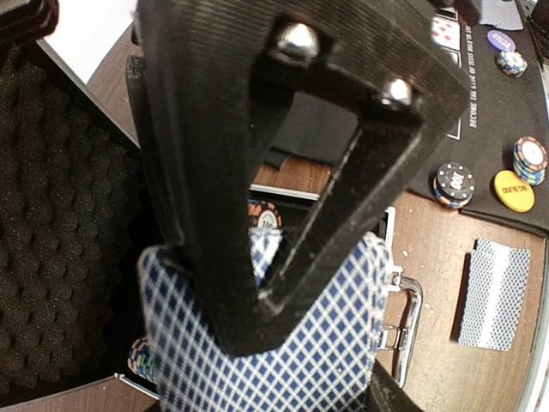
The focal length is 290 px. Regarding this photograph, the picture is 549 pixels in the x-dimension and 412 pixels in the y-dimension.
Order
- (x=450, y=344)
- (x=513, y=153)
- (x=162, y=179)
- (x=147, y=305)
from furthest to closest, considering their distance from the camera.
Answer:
(x=513, y=153)
(x=450, y=344)
(x=162, y=179)
(x=147, y=305)

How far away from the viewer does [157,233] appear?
238 millimetres

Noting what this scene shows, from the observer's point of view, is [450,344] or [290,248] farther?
[450,344]

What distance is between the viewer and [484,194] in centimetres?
23.1

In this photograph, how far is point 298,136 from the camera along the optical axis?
27.3 cm

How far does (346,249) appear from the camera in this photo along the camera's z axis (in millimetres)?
61

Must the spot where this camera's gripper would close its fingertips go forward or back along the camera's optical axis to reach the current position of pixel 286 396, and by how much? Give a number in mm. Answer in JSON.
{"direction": "back", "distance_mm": 32}

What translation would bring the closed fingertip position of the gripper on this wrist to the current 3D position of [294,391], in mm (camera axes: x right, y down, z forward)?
(2, -9, -31)

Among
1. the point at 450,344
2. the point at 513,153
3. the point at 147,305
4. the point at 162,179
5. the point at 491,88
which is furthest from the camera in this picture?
the point at 491,88

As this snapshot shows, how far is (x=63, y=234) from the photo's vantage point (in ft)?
0.507

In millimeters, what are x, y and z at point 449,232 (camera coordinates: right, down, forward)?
(153, 16, 233)

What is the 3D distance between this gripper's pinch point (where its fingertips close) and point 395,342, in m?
0.160

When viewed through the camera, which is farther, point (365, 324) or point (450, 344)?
point (450, 344)

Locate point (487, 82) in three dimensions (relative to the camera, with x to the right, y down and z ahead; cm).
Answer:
(25.2, -16.1, 26.8)

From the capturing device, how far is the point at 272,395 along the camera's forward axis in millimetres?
61

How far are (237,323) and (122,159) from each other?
7.94 inches

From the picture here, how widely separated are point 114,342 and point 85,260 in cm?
8.7

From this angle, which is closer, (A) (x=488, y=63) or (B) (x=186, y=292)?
(B) (x=186, y=292)

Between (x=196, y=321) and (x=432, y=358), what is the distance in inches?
9.05

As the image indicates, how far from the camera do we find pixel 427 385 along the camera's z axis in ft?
0.643

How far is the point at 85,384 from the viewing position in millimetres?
164

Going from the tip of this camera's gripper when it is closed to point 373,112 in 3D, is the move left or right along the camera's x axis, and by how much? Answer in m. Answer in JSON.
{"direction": "right", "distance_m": 0.019}

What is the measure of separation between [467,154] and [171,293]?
0.293 m

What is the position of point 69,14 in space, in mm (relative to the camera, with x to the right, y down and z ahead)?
(-371, -347, 321)

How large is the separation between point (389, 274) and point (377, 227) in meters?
0.157

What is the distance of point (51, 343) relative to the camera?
14.5 centimetres

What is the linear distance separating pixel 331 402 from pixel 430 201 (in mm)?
228
